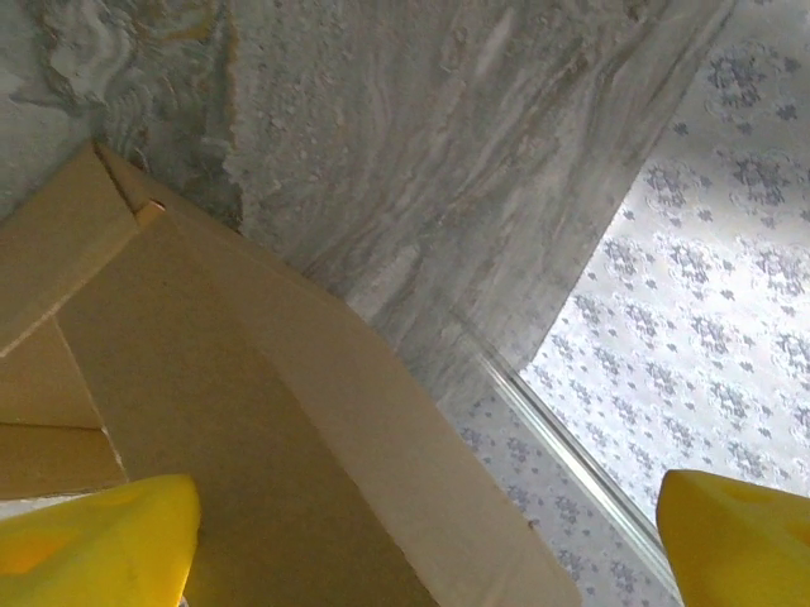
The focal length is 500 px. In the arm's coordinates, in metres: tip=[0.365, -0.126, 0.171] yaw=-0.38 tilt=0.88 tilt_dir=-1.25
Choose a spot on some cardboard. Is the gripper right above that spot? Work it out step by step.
Cardboard: pixel (220, 369)
Spot straight below the gripper: (109, 71)
Error right in the image ≈ -0.020 m, ignoring height (the point only appears right of the landing spot because of the viewpoint)
Error up in the image ≈ -0.015 m
Image right, in the arm's axes = (cos(yaw), sin(yaw)) = (cos(-0.38), sin(-0.38)) = (0.929, -0.371)
Image up, in the arm's axes = (-sin(yaw), cos(yaw)) = (0.371, 0.929)
Move = error right × image right + error up × image up = -0.020 × (0.929, -0.371) + (-0.015) × (0.371, 0.929) = (-0.024, -0.007) m
New position = tip + move = (0.365, -0.126) + (-0.024, -0.007) = (0.341, -0.133) m
Distance to move = √((-0.024)² + (-0.007)²) = 0.025 m
Lined up (within 0.02 m)? 0.025 ≥ 0.02, so no
